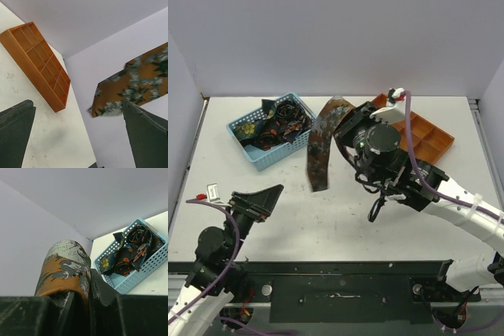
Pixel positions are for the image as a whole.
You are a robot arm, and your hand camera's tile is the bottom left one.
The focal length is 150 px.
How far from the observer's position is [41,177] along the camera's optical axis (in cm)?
66.2

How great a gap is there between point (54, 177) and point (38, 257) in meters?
0.36

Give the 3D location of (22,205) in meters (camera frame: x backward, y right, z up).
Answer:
(-0.721, -0.287, 0.219)

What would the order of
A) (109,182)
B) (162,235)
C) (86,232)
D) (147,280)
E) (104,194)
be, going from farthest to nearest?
(86,232), (104,194), (109,182), (147,280), (162,235)

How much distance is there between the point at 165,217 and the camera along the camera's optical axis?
640 millimetres

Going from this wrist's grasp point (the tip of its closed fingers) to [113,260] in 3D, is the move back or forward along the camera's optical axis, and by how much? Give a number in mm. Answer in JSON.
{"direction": "forward", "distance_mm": 475}

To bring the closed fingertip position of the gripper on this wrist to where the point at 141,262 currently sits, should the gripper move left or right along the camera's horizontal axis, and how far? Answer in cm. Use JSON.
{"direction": "right", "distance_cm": 19.8}

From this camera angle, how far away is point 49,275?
9.8 centimetres

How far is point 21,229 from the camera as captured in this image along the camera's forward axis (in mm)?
693

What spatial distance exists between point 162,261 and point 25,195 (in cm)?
71.0

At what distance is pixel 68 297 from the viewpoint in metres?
0.08

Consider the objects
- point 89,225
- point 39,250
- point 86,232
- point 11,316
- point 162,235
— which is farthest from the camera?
point 86,232

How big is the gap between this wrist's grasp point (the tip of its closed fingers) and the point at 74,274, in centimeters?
5.4

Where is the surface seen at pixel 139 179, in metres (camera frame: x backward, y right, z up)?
(-0.570, 0.212, 0.276)

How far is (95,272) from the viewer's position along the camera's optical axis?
4.91 inches

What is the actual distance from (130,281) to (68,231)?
46.7 cm

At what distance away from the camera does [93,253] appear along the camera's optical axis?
91.2cm

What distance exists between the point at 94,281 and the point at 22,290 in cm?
62.1

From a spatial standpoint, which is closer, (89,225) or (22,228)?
(22,228)

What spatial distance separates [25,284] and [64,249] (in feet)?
1.99

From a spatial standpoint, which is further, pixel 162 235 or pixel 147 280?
pixel 147 280

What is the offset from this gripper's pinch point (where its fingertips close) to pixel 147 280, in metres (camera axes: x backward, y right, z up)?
(-0.419, 0.242, -0.089)

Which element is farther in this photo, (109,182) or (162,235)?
(109,182)

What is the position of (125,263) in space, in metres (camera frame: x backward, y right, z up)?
(-0.599, 0.164, -0.045)

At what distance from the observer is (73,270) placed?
0.324 feet

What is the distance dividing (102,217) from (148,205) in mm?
238

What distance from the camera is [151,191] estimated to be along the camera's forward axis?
0.60m
